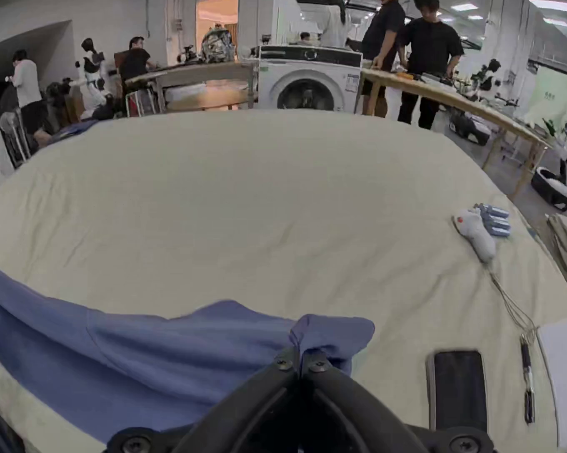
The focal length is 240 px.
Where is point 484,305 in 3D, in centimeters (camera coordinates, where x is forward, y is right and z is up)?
(25.3, 29.9, -11.2)

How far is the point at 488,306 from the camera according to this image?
251 mm

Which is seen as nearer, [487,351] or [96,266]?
[487,351]

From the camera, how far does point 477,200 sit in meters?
0.472

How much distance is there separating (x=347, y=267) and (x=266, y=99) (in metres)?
1.357

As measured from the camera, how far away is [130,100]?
2.685 meters

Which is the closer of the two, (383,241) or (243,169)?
(383,241)

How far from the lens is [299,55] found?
3.736 ft

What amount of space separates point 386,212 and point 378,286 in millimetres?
172

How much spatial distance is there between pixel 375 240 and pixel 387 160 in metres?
0.332

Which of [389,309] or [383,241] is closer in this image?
[389,309]

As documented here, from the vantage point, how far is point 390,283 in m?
0.294

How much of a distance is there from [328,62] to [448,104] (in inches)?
32.37

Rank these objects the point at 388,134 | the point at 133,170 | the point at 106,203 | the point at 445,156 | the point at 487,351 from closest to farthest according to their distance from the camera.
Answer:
1. the point at 487,351
2. the point at 106,203
3. the point at 133,170
4. the point at 445,156
5. the point at 388,134

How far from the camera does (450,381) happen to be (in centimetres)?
18.0

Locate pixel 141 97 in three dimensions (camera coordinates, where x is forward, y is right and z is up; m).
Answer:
(2.735, -2.057, 1.900)

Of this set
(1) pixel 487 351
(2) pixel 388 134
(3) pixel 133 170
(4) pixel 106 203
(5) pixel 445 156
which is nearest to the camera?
(1) pixel 487 351

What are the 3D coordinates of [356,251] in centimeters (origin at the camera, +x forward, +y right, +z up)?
(33.8, 10.9, -3.6)

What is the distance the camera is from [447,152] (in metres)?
0.703

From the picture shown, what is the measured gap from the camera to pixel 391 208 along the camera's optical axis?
421mm

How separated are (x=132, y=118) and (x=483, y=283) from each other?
1.401m

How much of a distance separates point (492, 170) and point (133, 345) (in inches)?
143.70

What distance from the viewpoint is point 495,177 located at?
207.8 centimetres
